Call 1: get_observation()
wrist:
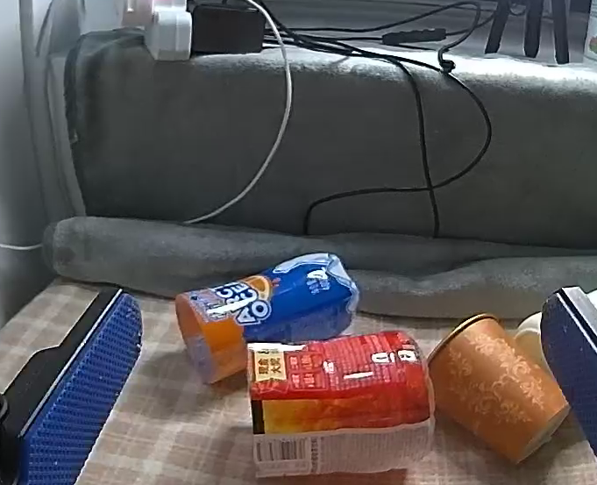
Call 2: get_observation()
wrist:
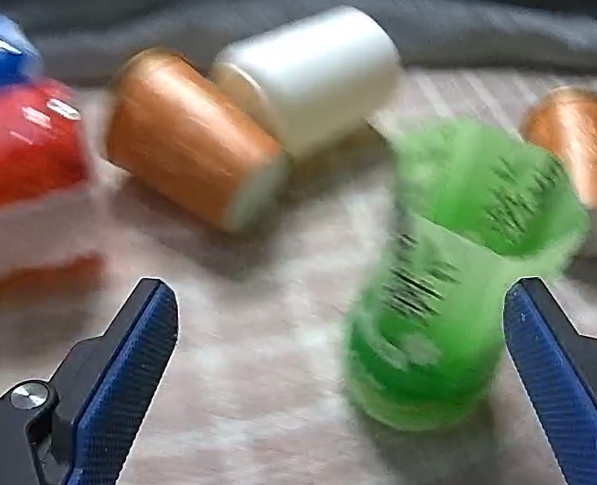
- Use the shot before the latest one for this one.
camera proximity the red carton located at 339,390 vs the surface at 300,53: The red carton located at 339,390.
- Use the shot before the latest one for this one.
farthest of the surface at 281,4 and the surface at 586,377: The surface at 281,4.
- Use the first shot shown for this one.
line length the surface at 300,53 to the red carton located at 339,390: 28 centimetres.
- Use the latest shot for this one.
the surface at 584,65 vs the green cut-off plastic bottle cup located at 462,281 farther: The surface at 584,65.
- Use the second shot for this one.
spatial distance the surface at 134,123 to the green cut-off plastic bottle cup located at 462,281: 18 centimetres.
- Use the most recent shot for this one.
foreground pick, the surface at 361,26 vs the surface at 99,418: The surface at 99,418.
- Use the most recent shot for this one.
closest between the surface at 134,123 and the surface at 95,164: The surface at 134,123.
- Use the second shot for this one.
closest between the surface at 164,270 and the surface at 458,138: The surface at 458,138.
